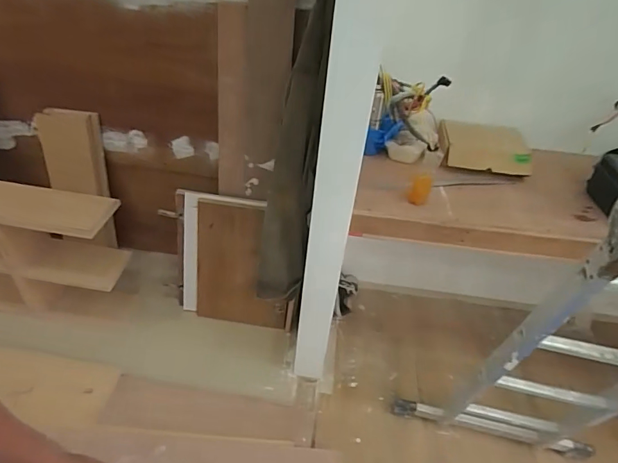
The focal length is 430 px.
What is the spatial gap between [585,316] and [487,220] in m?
1.048

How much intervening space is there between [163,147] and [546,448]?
66.70 inches

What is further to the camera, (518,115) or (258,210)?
(258,210)

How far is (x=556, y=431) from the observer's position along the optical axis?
1326 mm

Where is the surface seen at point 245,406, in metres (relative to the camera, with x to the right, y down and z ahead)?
(-0.210, 0.577, 1.431)

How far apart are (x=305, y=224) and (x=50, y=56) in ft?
3.268

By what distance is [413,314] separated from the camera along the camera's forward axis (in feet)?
6.120

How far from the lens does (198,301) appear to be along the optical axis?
1737 mm

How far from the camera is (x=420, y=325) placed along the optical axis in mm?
1835

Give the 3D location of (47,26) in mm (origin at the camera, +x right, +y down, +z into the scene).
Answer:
(-803, -629, 1294)

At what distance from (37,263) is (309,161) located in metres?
1.058

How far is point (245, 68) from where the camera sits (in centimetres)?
132.1

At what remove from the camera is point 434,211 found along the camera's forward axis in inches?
46.15

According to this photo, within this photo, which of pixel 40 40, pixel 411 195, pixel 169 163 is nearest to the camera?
pixel 411 195

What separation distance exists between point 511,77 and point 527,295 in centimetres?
99.5

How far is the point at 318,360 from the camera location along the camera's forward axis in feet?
4.876

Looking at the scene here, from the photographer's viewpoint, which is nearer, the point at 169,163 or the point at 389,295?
the point at 169,163

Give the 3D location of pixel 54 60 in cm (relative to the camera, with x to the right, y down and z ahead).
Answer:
(-82.9, -55.7, 137.5)

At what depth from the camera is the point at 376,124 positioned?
4.139ft

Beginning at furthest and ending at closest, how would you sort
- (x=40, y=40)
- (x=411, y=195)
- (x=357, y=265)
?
(x=357, y=265)
(x=40, y=40)
(x=411, y=195)

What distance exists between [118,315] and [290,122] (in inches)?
43.88

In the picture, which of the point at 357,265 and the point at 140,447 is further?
the point at 357,265

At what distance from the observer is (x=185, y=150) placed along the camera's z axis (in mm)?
1599
